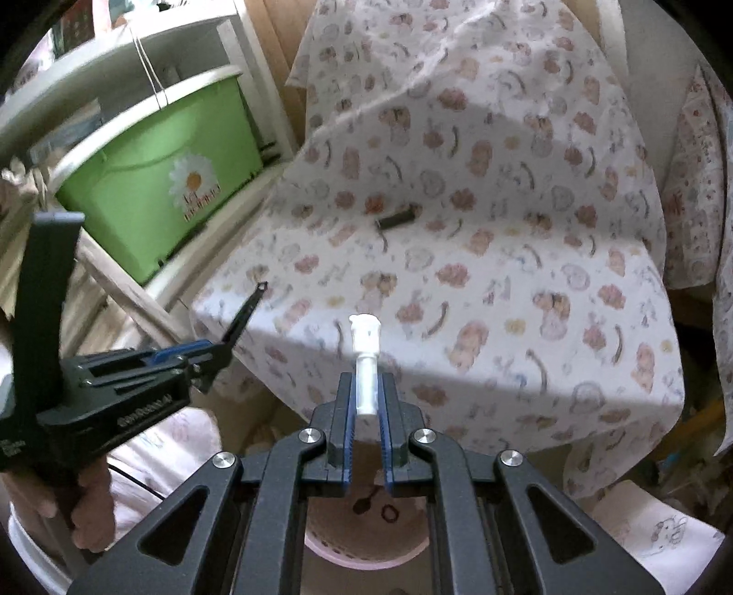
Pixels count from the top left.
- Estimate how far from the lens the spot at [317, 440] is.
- Approx. 7.3cm
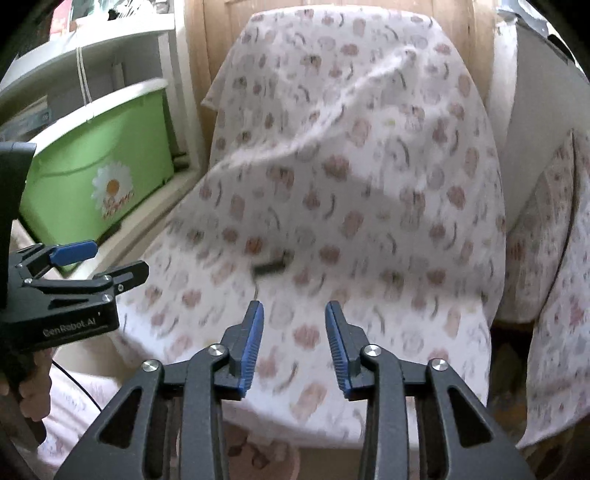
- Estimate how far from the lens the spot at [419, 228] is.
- Approx. 24.8cm
